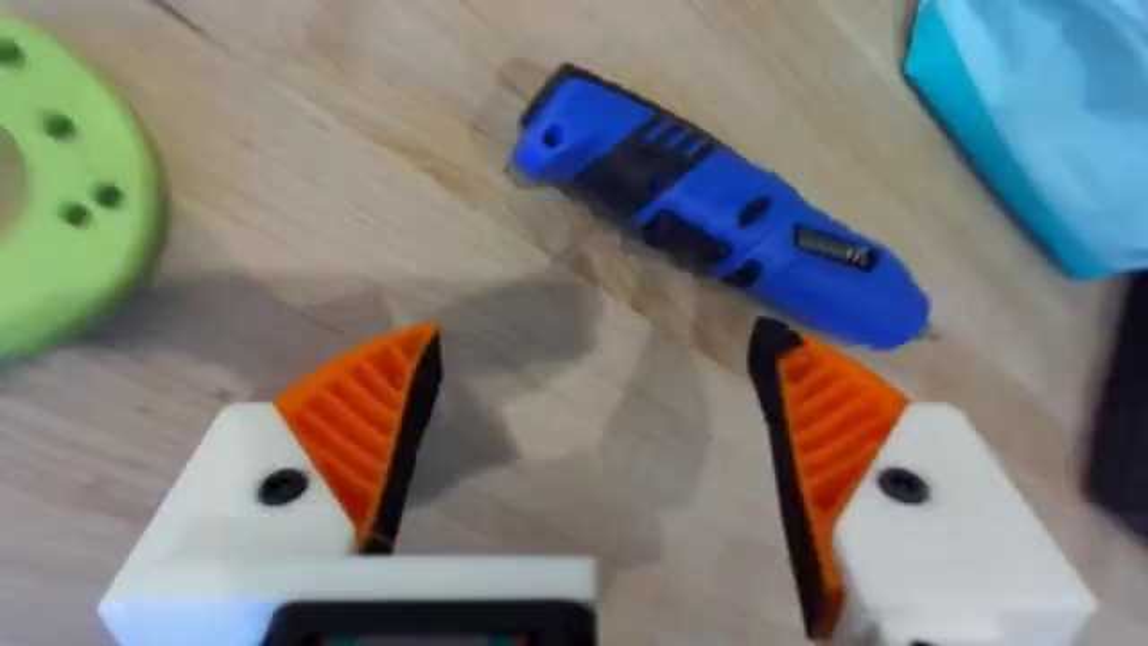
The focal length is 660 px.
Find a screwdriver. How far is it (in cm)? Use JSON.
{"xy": [720, 205], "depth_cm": 23.5}
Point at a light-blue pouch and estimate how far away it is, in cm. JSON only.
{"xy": [1039, 108], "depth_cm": 33.3}
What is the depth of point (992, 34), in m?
0.321
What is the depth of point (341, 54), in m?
0.214
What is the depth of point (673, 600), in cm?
27.1
